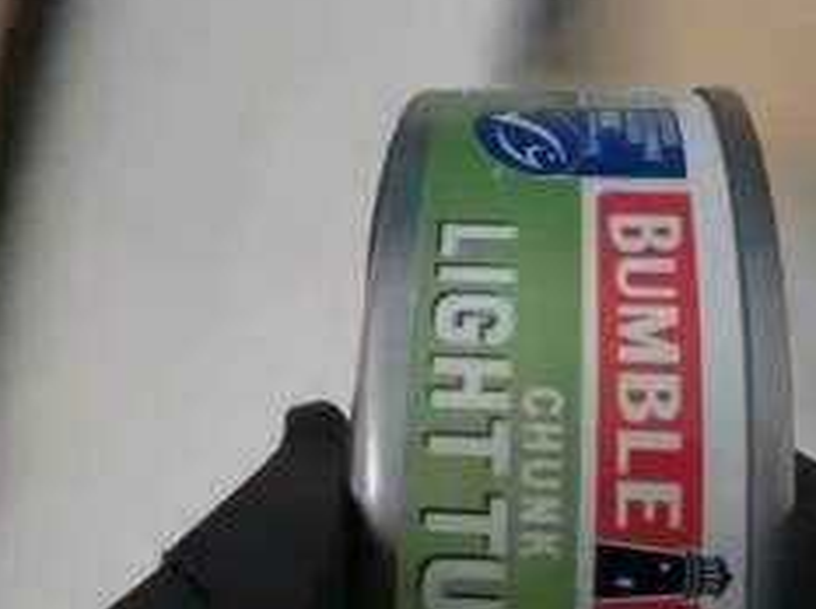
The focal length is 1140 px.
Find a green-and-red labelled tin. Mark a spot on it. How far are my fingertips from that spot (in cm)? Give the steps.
Where the fingertips would meet: at (523, 476), depth: about 11.0 cm
Green-and-red labelled tin: at (565, 477), depth: about 8.4 cm
Ahead = object depth - fingertip depth = 8.4 - 11.0 = -2.6 cm
Right of the fingertips: about 0.1 cm
Down from the fingertips: about -0.4 cm
Straight-line distance = sqrt(ahead^2 + right^2 + down^2) = sqrt((-2.6)^2 + 0.1^2 + (-0.4)^2) = 2.6 cm
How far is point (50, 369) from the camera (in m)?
0.431
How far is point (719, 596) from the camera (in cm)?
8.1
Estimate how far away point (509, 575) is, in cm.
8.3
